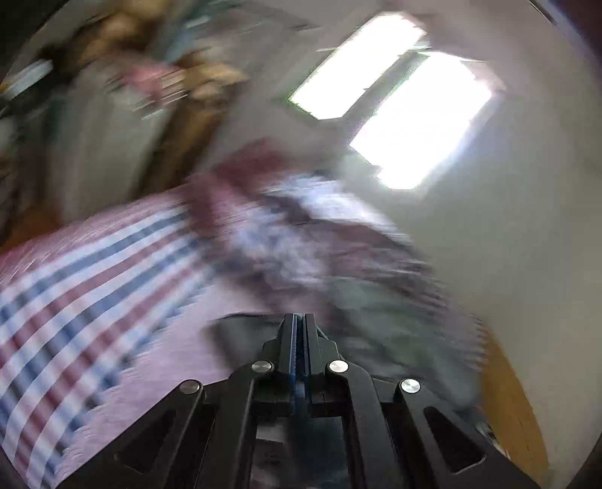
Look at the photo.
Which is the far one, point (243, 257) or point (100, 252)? point (243, 257)
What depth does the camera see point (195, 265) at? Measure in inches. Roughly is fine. 21 inches
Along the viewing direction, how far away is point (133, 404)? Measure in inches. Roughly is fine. 8 inches
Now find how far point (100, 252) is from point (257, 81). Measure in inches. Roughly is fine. 48 inches
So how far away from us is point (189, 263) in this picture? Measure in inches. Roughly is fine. 21 inches
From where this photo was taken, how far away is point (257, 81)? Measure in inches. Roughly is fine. 40 inches
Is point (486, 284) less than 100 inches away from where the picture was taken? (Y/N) Y
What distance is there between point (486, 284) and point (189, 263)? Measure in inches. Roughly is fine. 72 inches
